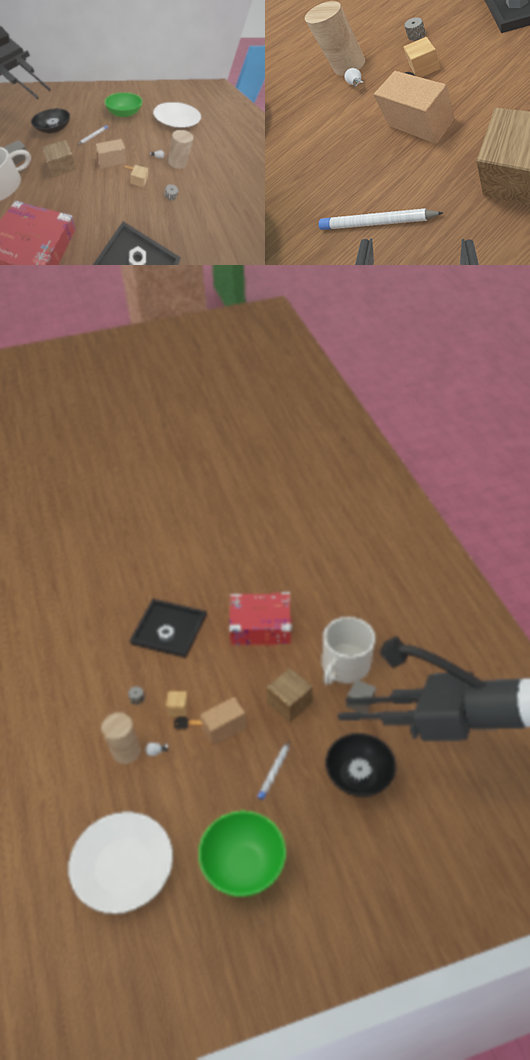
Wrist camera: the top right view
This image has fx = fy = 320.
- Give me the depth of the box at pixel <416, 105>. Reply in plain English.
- The depth is 29.9 centimeters.
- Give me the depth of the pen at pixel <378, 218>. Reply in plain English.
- The depth is 28.3 centimeters.
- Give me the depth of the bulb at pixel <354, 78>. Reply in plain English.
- The depth is 41.2 centimeters.
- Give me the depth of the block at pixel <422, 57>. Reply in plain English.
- The depth is 38.1 centimeters.
